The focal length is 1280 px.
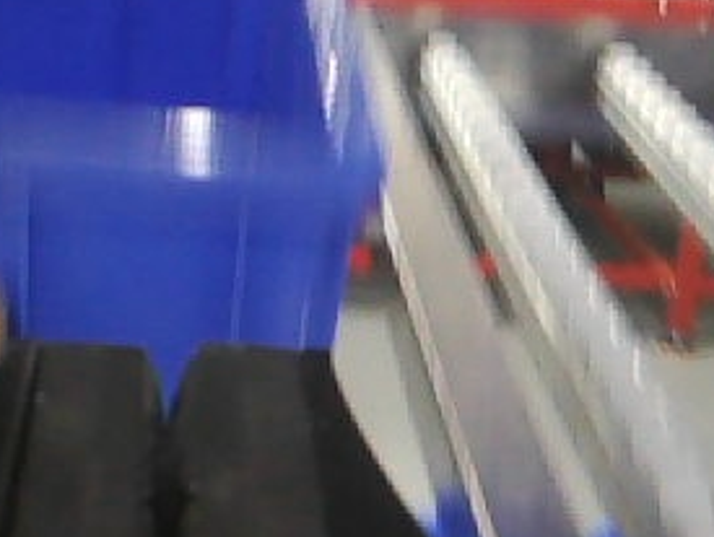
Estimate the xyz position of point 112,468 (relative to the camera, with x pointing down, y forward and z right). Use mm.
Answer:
(15, 98, -19)

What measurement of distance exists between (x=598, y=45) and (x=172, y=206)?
2.735ft

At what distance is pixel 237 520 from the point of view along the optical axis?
0.305ft

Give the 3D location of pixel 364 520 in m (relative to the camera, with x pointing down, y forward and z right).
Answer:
(0.018, 0.096, 0.000)

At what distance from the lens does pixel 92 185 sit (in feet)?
1.273

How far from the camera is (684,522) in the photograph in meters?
0.555

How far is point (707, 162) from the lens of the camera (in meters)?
0.950

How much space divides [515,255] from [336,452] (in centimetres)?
68.9

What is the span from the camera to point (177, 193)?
393mm

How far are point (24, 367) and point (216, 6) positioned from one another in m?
0.715

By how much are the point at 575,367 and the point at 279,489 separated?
23.47 inches

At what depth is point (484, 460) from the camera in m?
0.536

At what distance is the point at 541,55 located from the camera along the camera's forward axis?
1.152m

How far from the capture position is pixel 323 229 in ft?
1.308

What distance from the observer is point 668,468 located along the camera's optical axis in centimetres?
58.6

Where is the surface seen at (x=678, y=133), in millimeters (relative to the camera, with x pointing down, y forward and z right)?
(-101, 995, 233)
